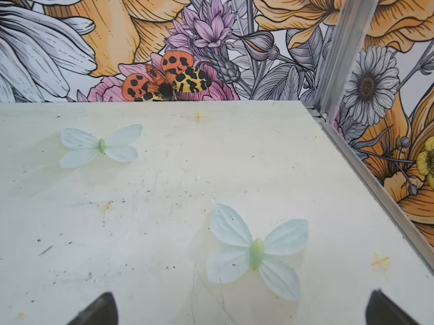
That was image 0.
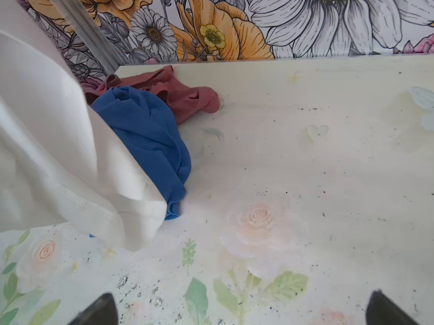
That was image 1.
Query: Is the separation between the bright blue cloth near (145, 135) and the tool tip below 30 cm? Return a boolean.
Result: False
